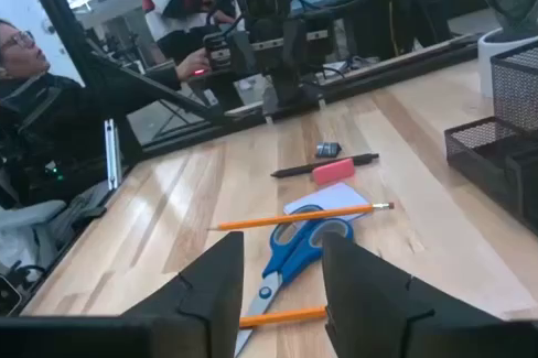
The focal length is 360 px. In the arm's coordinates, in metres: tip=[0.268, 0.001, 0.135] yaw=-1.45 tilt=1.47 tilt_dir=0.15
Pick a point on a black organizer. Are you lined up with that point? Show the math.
Black organizer: at (526, 165)
Where the gripper would land, going straight down: below the image
Gap right in the image ≈ 0.181 m
Gap up in the image ≈ 0.162 m
Image right, in the arm's axes = (cos(yaw), sin(yaw)) = (cos(-1.45), sin(-1.45)) = (0.121, -0.993)
Image up, in the arm's axes = (-sin(yaw), cos(yaw)) = (0.993, 0.121)
Move = gap right × image right + gap up × image up = 0.181 × (0.121, -0.993) + 0.162 × (0.993, 0.121) = (0.183, -0.160) m
New position = tip + move = (0.268, 0.001) + (0.183, -0.160) = (0.451, -0.159) m
Distance to move = √(0.183² + (-0.160)²) = 0.243 m
Lined up (within 0.02 m)? 0.243 ≥ 0.02, so no
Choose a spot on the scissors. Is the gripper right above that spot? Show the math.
Scissors: at (296, 237)
Where the gripper would land, going straight down: below the image
Gap right in the image ≈ -0.008 m
Gap up in the image ≈ 0.199 m
Image right, in the arm's axes = (cos(yaw), sin(yaw)) = (cos(-1.45), sin(-1.45)) = (0.121, -0.993)
Image up, in the arm's axes = (-sin(yaw), cos(yaw)) = (0.993, 0.121)
Move = gap right × image right + gap up × image up = -0.008 × (0.121, -0.993) + 0.199 × (0.993, 0.121) = (0.197, 0.032) m
New position = tip + move = (0.268, 0.001) + (0.197, 0.032) = (0.465, 0.033) m
Distance to move = √(0.197² + 0.032²) = 0.200 m
Lined up (within 0.02 m)? 0.200 ≥ 0.02, so no
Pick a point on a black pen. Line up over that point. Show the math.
Black pen: at (362, 159)
Where the gripper would land, going straight down: below the image
Gap right in the image ≈ 0.092 m
Gap up in the image ≈ 0.329 m
Image right, in the arm's axes = (cos(yaw), sin(yaw)) = (cos(-1.45), sin(-1.45)) = (0.121, -0.993)
Image up, in the arm's axes = (-sin(yaw), cos(yaw)) = (0.993, 0.121)
Move = gap right × image right + gap up × image up = 0.092 × (0.121, -0.993) + 0.329 × (0.993, 0.121) = (0.338, -0.052) m
New position = tip + move = (0.268, 0.001) + (0.338, -0.052) = (0.606, -0.051) m
Distance to move = √(0.338² + (-0.052)²) = 0.342 m
Lined up before the move (within 0.02 m)? 0.342 ≥ 0.02, so no
